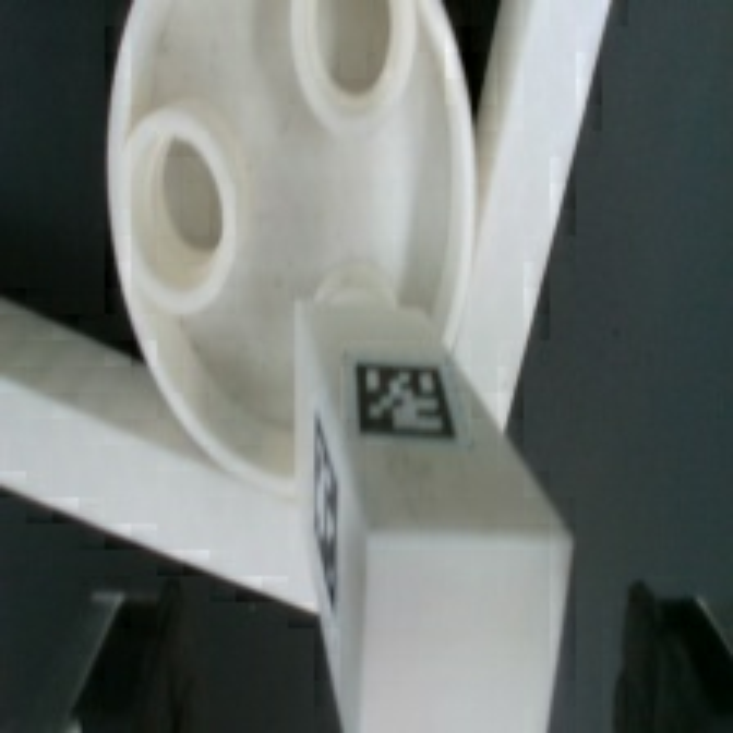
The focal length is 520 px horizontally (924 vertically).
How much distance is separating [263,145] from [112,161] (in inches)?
1.65

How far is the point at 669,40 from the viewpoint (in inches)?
6.71

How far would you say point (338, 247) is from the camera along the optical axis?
167 millimetres

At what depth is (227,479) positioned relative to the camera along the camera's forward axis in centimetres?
15.8

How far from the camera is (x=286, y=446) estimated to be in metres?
0.171

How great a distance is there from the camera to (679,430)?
7.82 inches

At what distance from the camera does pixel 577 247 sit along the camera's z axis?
182mm

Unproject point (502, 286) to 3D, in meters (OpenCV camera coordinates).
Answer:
(0.038, -0.012, 0.151)

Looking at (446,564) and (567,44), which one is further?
(567,44)

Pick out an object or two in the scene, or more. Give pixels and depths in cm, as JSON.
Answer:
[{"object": "seat", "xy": [279, 197], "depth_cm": 16.3}]

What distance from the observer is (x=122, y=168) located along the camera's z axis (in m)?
0.140

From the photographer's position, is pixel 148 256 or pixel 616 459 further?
pixel 616 459

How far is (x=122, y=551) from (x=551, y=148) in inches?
6.57

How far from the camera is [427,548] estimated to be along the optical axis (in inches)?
3.35

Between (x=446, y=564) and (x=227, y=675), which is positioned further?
(x=227, y=675)

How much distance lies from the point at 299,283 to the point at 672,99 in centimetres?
13.0

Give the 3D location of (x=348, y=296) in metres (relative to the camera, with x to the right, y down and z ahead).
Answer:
(-0.007, -0.011, 0.149)

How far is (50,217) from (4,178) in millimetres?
15
